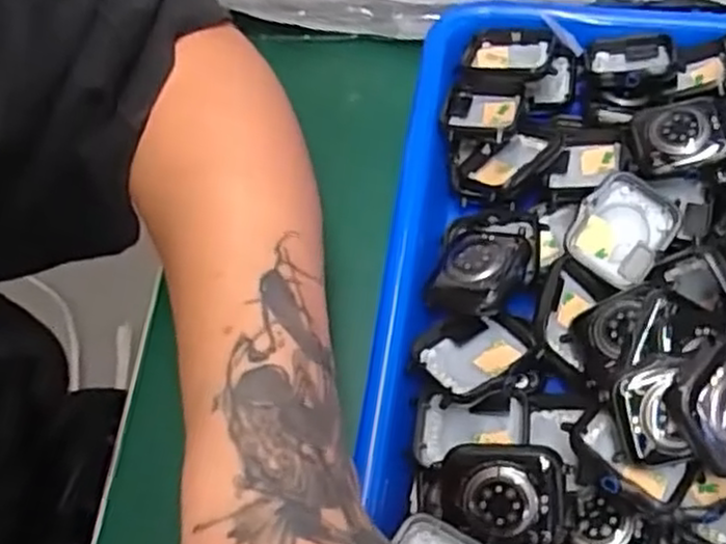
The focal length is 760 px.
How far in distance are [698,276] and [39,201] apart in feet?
0.842

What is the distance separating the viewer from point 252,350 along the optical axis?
0.212 m

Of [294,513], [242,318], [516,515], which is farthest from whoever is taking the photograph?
[516,515]

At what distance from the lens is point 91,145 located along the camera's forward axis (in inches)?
11.54

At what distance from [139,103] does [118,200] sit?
69 mm

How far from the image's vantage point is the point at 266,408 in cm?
20.1

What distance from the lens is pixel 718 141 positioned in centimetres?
30.0

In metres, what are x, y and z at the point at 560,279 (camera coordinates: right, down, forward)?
(0.080, 0.003, 0.299)

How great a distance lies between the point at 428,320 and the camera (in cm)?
30.8

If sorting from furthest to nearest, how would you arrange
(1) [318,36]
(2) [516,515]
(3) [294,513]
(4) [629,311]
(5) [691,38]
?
(1) [318,36]
(5) [691,38]
(4) [629,311]
(2) [516,515]
(3) [294,513]

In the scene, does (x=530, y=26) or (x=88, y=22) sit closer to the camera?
(x=88, y=22)

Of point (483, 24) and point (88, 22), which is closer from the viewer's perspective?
point (88, 22)

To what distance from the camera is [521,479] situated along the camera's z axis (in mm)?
257

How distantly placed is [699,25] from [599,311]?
16.3cm

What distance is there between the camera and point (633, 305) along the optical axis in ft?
0.930

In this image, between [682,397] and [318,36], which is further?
[318,36]

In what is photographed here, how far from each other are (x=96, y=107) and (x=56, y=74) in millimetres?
16

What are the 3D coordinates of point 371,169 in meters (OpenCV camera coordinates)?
(0.006, -0.053, 0.400)

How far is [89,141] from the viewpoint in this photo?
0.956 feet

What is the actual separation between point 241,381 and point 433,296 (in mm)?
120

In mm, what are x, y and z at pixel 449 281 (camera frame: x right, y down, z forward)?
(36, 4, 306)

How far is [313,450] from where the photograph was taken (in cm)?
19.9

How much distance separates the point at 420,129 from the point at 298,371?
187 mm
